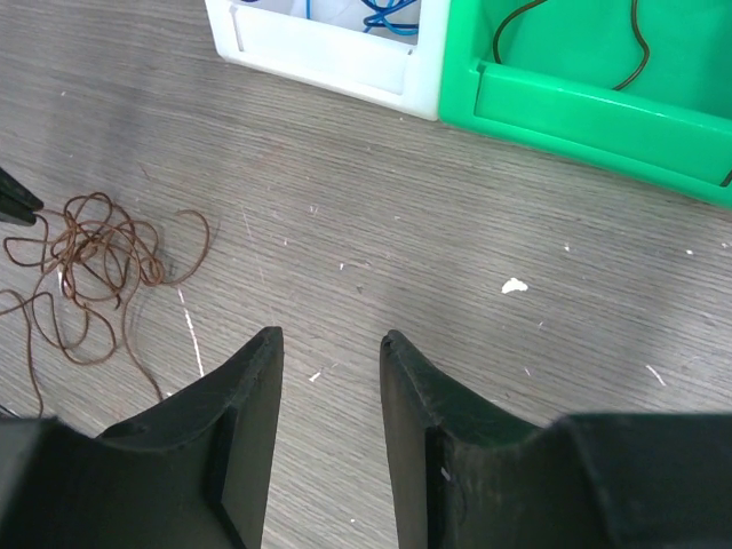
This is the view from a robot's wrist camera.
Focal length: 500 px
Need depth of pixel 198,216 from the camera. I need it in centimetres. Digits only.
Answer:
28.1
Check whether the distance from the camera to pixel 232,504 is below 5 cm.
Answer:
Nope
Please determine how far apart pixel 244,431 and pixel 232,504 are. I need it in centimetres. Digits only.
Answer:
1.2
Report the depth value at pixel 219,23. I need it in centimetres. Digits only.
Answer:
23.3
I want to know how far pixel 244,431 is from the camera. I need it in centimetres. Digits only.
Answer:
8.4
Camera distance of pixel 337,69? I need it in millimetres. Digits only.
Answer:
219
